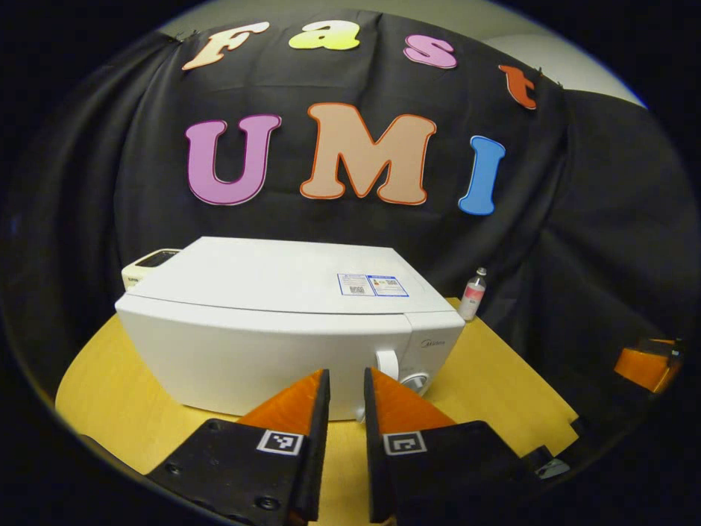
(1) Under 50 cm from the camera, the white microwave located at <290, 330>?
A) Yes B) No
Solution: A) Yes
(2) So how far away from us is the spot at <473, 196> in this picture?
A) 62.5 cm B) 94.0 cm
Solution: A) 62.5 cm
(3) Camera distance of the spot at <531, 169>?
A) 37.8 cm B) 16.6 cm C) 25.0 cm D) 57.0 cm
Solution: D) 57.0 cm
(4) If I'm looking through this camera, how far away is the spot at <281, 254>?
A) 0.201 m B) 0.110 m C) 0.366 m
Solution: C) 0.366 m
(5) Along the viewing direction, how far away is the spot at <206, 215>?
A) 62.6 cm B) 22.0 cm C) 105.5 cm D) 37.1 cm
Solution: A) 62.6 cm
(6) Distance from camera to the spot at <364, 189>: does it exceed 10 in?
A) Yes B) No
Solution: A) Yes
